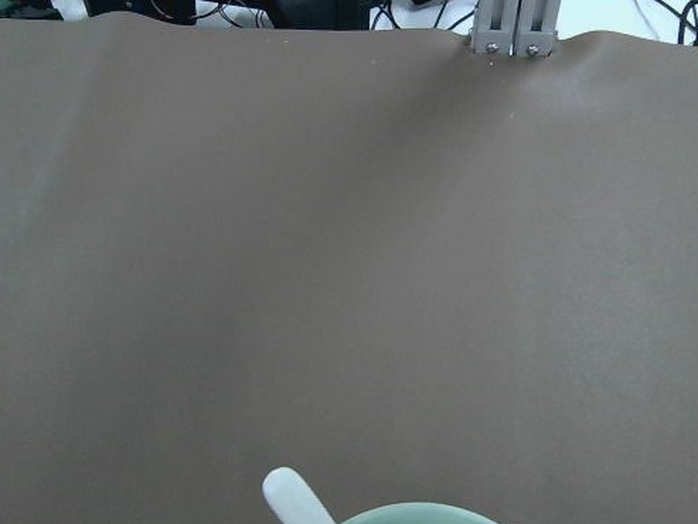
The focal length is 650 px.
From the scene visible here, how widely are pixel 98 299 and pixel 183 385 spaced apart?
9.1 cm

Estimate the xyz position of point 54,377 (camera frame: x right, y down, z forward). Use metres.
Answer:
(-0.175, 0.069, 0.396)

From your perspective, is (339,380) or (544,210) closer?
(339,380)

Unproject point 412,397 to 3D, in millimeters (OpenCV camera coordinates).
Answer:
(36, 77, 372)

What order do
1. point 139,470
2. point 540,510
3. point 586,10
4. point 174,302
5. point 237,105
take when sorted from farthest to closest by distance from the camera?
point 586,10
point 237,105
point 174,302
point 139,470
point 540,510

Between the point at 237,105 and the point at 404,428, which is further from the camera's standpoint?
the point at 237,105

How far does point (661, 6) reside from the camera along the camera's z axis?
76.6 centimetres

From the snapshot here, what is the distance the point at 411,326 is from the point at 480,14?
0.919 ft

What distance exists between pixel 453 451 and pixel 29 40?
528mm

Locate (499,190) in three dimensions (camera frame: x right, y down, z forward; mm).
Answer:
(106, -51, 460)

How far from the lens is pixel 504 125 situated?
0.499m

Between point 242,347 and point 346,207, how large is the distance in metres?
0.126

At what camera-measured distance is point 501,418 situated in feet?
1.182

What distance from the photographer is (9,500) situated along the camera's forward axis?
353 millimetres

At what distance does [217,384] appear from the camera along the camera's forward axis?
38.6cm

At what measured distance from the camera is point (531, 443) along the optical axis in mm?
351

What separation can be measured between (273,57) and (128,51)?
132 millimetres

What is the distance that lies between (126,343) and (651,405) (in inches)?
12.22

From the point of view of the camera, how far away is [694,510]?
1.062 ft

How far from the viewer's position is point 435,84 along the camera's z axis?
1.753ft

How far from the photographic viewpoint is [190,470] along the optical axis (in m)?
0.356

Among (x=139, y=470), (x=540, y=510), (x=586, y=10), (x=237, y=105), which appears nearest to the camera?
(x=540, y=510)
